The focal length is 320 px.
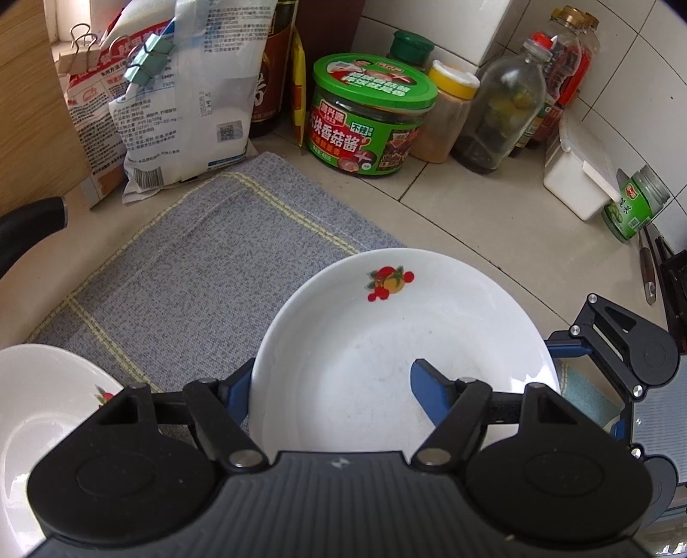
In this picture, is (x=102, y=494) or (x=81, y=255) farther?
(x=81, y=255)

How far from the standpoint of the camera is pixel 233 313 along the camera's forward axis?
17.4 cm

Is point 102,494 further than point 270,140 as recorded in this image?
No

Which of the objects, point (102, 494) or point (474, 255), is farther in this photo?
point (474, 255)

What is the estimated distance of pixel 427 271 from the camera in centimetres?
17.9

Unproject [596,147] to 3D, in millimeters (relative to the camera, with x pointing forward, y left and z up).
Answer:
(338, -395, 216)

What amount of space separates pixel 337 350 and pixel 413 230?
0.12m

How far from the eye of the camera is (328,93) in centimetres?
20.4

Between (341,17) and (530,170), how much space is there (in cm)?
31.2

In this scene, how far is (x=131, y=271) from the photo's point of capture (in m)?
0.17

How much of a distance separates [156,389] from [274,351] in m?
0.07

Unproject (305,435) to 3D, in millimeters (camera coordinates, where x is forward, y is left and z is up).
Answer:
(139, 16, -69)

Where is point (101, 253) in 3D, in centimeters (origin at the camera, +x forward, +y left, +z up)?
(17.1, 16.1, 2.3)

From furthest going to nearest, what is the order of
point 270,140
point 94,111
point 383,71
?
point 270,140
point 383,71
point 94,111

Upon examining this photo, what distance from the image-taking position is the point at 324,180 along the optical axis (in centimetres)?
24.9

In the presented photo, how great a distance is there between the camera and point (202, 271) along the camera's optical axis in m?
0.18

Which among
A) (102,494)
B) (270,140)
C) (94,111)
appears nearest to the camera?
(102,494)

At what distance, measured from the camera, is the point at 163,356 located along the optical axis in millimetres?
152

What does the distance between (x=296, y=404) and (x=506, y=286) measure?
192 mm

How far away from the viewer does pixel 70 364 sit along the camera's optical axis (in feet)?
0.35

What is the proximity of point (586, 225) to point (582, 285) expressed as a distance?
0.14 meters

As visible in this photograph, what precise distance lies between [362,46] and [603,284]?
394mm

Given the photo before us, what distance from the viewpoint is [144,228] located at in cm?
18.5
